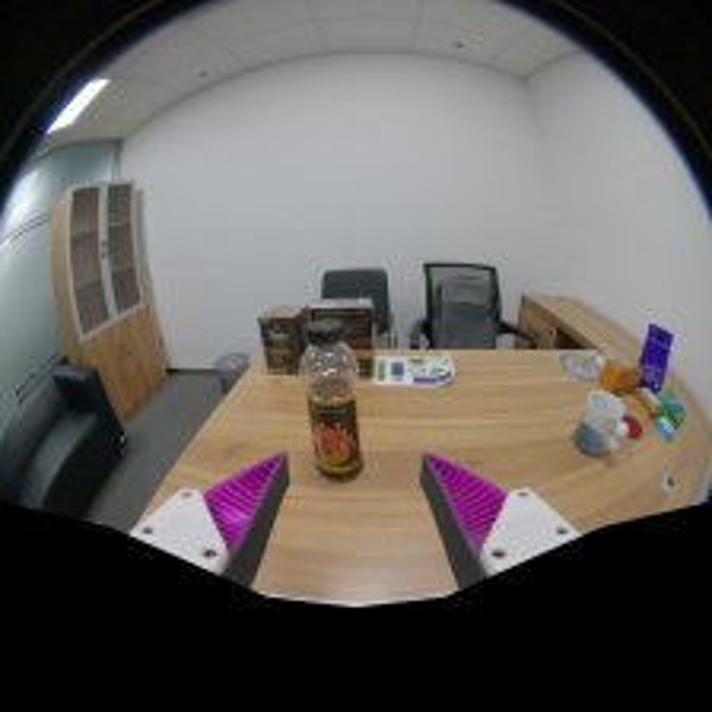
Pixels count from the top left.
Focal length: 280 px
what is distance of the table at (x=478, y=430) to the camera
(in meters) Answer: 0.456
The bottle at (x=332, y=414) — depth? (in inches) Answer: 13.1
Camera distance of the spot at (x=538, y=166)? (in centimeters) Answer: 129.0
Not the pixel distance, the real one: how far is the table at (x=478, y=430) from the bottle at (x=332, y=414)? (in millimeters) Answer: 285
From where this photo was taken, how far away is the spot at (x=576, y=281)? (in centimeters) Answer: 132.2
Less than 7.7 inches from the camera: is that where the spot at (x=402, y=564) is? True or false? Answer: false
